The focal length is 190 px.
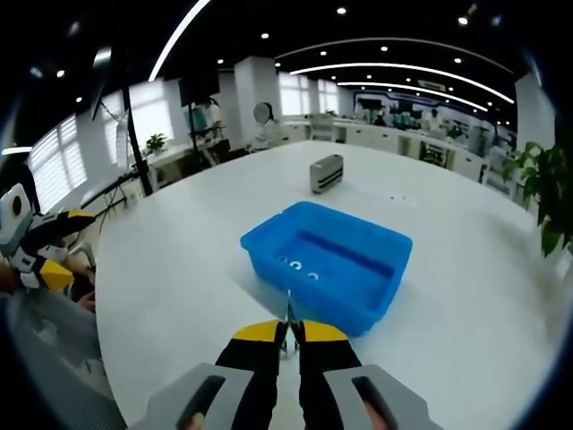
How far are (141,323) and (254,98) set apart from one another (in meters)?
4.28

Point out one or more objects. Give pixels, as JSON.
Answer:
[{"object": "metal tweezers", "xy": [290, 312]}]

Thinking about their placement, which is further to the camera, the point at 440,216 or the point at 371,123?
the point at 371,123

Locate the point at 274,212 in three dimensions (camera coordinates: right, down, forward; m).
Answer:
(-0.028, -0.033, 0.363)

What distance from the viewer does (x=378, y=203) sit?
36.7cm

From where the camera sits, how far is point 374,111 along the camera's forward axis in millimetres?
4171

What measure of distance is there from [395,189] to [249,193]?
371 mm

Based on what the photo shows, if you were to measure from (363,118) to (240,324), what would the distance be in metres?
5.91

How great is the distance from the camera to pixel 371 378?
0.151ft

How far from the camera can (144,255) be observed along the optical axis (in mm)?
278

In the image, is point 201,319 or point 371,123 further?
point 371,123

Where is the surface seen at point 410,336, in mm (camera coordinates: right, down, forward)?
(125, 109, 142)

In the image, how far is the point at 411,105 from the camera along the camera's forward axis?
3516 millimetres

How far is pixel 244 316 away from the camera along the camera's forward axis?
18.5 centimetres

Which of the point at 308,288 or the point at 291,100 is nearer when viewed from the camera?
the point at 308,288

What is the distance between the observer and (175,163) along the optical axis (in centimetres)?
228.7

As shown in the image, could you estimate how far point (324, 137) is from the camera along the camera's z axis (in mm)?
2681

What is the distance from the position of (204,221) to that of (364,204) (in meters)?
0.33
